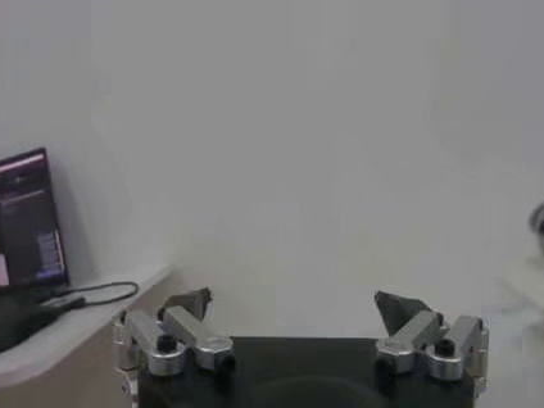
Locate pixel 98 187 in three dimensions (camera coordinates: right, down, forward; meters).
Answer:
(-0.309, -0.029, 0.751)

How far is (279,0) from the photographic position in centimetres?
65.4

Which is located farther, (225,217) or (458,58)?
(225,217)

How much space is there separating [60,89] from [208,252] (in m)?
0.389

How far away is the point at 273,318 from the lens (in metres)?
0.722

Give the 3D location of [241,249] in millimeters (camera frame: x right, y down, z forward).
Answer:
(-51, 76, 717)

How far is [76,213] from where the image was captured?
766 mm

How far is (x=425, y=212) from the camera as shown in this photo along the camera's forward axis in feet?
2.146

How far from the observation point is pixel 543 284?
0.309m

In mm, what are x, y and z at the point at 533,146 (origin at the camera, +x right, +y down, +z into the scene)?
(386, -84, 612)

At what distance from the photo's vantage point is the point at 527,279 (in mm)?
326

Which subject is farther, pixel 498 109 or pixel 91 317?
pixel 498 109

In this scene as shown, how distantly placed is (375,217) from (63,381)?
2.202 feet

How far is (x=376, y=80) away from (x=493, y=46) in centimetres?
17.2

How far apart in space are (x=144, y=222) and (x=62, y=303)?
20.1 centimetres

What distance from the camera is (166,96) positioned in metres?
0.709

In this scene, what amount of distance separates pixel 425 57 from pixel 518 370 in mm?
444

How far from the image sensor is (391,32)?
0.628 metres

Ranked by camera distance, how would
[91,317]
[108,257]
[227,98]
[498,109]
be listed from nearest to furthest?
[91,317] → [498,109] → [227,98] → [108,257]

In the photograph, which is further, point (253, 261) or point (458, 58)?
point (253, 261)

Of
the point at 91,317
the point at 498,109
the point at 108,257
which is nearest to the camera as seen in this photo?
the point at 91,317

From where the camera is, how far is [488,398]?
488 millimetres

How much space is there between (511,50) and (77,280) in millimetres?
814
